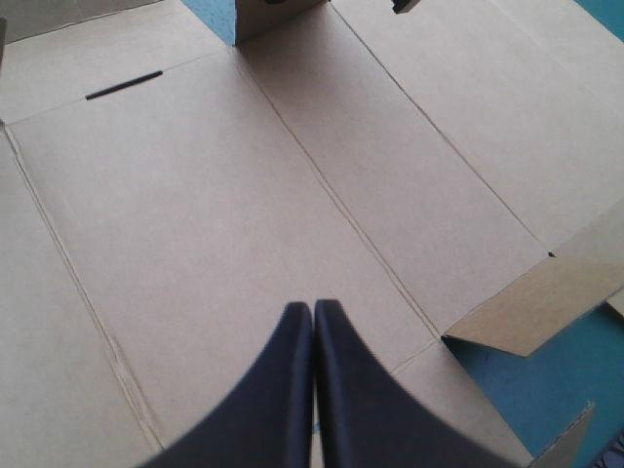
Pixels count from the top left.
The camera is separated from the box located at column 292, row 176 by 0.363 m.
From where the picture was taken, pixel column 14, row 160 is about 0.341 m away.
The distance of pixel column 253, row 299 from the box located at column 292, row 176 is about 0.100 m.
In this image, the depth of pixel column 76, row 74 is roughly 0.385 m.
Measured from the camera, pixel column 433, row 154 is 0.393 m away.
In this image, the depth of pixel column 297, row 274 is roughly 0.325 m.
